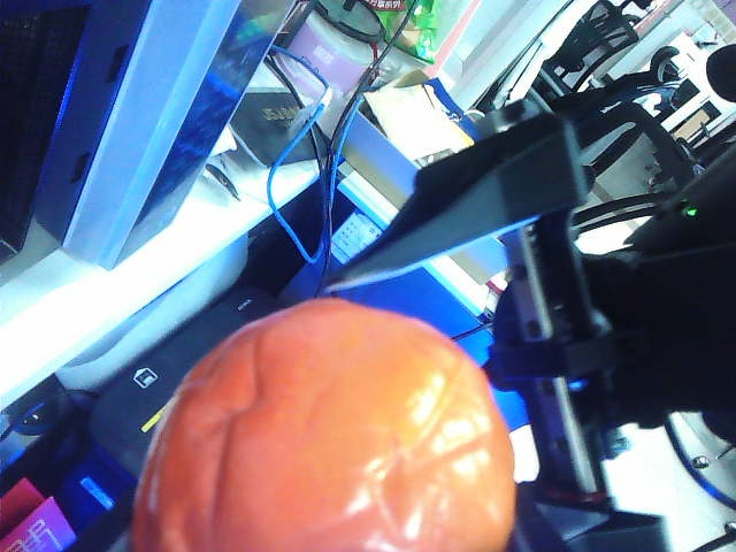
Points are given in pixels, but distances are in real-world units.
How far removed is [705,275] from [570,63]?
4002 mm

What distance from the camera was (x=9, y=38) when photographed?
24.1 centimetres

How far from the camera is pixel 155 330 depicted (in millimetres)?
689

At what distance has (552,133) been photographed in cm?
15.7

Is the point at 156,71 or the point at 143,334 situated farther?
the point at 143,334

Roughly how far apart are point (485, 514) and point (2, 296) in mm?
374

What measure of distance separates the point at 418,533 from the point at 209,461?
3.2 centimetres

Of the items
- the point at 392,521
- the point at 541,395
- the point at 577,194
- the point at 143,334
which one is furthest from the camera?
the point at 143,334

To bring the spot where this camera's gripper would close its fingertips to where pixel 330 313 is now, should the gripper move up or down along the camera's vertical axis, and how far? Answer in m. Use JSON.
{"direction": "up", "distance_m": 0.031}

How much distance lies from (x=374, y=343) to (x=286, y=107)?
1.961 feet

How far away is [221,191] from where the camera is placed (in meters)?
0.55

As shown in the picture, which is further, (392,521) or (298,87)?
(298,87)

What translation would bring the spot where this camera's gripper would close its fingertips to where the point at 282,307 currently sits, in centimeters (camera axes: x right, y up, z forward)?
(-14.5, -1.1, 74.5)

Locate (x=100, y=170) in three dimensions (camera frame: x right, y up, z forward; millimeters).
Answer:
(-173, 67, 328)

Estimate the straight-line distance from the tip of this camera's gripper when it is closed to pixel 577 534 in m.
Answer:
0.09

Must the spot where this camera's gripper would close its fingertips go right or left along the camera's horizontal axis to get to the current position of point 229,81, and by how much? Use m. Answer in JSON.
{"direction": "left", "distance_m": 0.081}

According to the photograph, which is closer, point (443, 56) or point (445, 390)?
point (445, 390)

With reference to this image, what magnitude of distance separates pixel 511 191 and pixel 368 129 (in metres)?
0.55

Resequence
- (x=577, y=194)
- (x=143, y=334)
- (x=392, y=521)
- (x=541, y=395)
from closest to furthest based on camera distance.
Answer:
(x=392, y=521) → (x=577, y=194) → (x=541, y=395) → (x=143, y=334)

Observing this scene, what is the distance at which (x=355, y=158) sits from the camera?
701 millimetres

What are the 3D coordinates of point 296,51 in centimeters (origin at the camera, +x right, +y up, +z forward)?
(-11.4, 31.7, 73.3)

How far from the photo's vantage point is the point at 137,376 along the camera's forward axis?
640 millimetres

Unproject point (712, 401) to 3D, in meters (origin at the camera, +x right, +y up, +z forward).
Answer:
(0.102, -0.038, 0.160)

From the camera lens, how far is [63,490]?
2.095 feet

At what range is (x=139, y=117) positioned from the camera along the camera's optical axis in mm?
297

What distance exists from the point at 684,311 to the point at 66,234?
0.38 meters

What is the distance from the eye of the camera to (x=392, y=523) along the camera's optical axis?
0.239 feet
